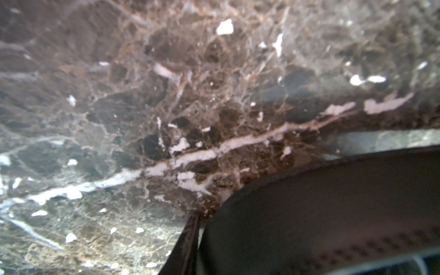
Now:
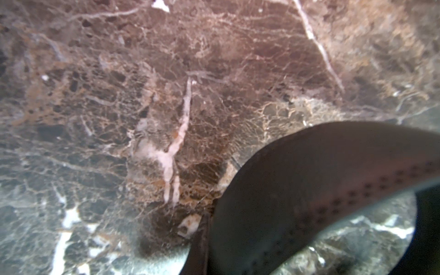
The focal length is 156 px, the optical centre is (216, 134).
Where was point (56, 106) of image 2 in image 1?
out of view
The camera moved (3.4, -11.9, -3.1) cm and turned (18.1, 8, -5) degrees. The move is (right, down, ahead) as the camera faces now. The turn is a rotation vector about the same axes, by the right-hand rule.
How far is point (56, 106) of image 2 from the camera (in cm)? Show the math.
Same point in image 1: out of view, so can't triangulate
Depth by eye: about 7.4 cm
